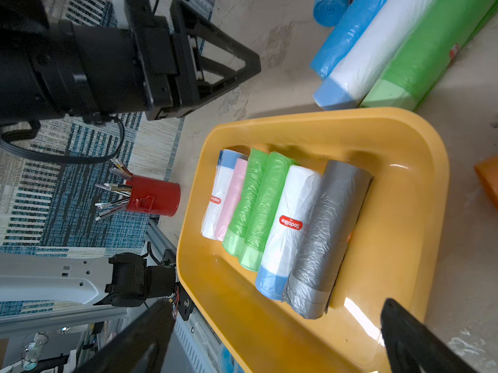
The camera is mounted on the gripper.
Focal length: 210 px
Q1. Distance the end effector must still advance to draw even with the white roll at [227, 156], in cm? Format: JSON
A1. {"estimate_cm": 29}

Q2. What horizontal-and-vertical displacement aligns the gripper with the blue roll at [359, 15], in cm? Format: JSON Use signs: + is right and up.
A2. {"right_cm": 9, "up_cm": 14}

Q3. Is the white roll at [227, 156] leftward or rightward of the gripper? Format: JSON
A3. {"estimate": "left"}

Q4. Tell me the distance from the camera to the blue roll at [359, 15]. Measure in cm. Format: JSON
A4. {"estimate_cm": 24}

